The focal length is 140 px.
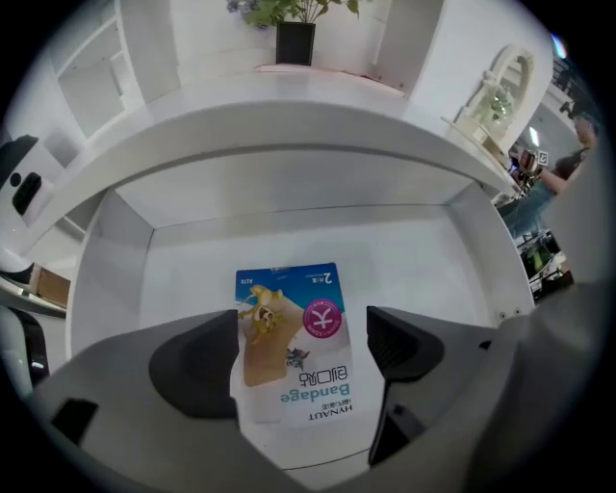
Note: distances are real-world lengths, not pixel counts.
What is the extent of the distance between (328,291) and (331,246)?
0.054 meters

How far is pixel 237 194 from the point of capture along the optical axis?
0.433ft

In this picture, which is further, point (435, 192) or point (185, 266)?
point (435, 192)

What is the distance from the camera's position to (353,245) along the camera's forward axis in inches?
6.41

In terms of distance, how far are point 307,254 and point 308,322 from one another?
0.067m

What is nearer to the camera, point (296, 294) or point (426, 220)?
point (296, 294)

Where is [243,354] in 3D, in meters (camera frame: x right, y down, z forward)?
(-0.053, 0.093, 0.097)

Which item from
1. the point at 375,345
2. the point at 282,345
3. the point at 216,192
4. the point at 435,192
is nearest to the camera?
the point at 375,345

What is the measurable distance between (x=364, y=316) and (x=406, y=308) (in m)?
0.054

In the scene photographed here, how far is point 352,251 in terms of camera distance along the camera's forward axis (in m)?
0.159

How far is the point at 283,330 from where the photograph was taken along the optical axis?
106mm

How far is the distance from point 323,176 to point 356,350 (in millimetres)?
169

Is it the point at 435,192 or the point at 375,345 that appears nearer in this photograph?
the point at 375,345

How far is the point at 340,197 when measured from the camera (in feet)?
0.553

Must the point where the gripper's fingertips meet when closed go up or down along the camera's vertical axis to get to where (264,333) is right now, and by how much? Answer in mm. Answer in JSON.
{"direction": "down", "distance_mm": 21}

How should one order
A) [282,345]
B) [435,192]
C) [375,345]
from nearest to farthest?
[375,345]
[282,345]
[435,192]

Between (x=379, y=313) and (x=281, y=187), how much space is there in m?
0.132

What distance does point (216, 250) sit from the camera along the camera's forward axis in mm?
143

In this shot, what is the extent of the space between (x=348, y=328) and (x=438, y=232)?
21.6 cm

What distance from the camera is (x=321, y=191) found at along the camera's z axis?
153 millimetres

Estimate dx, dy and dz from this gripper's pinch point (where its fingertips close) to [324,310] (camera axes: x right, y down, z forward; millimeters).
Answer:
(7, 3, 5)

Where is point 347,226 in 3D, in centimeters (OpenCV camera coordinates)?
(5.0, -2.0, 17.3)

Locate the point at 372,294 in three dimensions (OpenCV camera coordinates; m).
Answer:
(0.068, 0.053, 0.139)

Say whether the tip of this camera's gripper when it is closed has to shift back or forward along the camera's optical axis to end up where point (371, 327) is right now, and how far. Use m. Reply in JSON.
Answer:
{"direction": "back", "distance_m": 0.038}

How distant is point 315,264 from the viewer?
146 millimetres

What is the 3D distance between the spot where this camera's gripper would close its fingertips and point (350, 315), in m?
0.041

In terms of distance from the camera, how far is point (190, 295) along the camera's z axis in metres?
0.119
